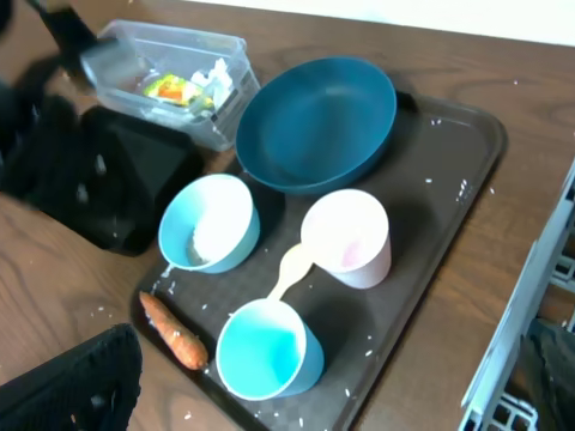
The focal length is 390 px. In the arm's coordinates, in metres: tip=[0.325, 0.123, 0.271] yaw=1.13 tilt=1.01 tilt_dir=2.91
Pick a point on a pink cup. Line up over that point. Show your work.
Pink cup: pixel (344, 229)
Spot straight below the gripper: (427, 422)
Error right in the picture ≈ -0.051 m
Error up in the picture ≈ 0.156 m
Picture right, in the arm's axes = (cos(yaw), sin(yaw)) = (cos(1.13), sin(1.13)) = (0.427, 0.904)
Picture up, in the arm's axes = (-sin(yaw), cos(yaw)) = (-0.904, 0.427)
Move = error right × picture right + error up × picture up = -0.051 × (0.427, 0.904) + 0.156 × (-0.904, 0.427) = (-0.163, 0.021) m
Target = tip + move = (0.325, 0.123) + (-0.163, 0.021) = (0.162, 0.144) m
Distance to move = √((-0.163)² + 0.021²) = 0.164 m
Lined up already (within 0.02 m)? 0.164 ≥ 0.02, so no
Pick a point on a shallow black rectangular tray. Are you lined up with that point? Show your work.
Shallow black rectangular tray: pixel (448, 138)
Spot straight below the gripper: (427, 422)
Error right in the picture ≈ 0.060 m
Error up in the picture ≈ 0.288 m
Picture right, in the arm's axes = (cos(yaw), sin(yaw)) = (cos(1.13), sin(1.13)) = (0.427, 0.904)
Picture up, in the arm's axes = (-sin(yaw), cos(yaw)) = (-0.904, 0.427)
Move = error right × picture right + error up × picture up = 0.060 × (0.427, 0.904) + 0.288 × (-0.904, 0.427) = (-0.235, 0.177) m
Target = tip + move = (0.325, 0.123) + (-0.235, 0.177) = (0.090, 0.300) m
Distance to move = √((-0.235)² + 0.177²) = 0.294 m
Lined up (within 0.02 m)? 0.294 ≥ 0.02, so no
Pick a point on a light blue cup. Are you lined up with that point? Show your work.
Light blue cup: pixel (216, 196)
Spot straight below the gripper: (427, 422)
Error right in the picture ≈ -0.220 m
Error up in the picture ≈ 0.244 m
Picture right, in the arm's axes = (cos(yaw), sin(yaw)) = (cos(1.13), sin(1.13)) = (0.427, 0.904)
Picture up, in the arm's axes = (-sin(yaw), cos(yaw)) = (-0.904, 0.427)
Move = error right × picture right + error up × picture up = -0.220 × (0.427, 0.904) + 0.244 × (-0.904, 0.427) = (-0.315, -0.095) m
Target = tip + move = (0.325, 0.123) + (-0.315, -0.095) = (0.010, 0.028) m
Distance to move = √((-0.315)² + (-0.095)²) = 0.329 m
Lined up (within 0.02 m)? 0.329 ≥ 0.02, so no
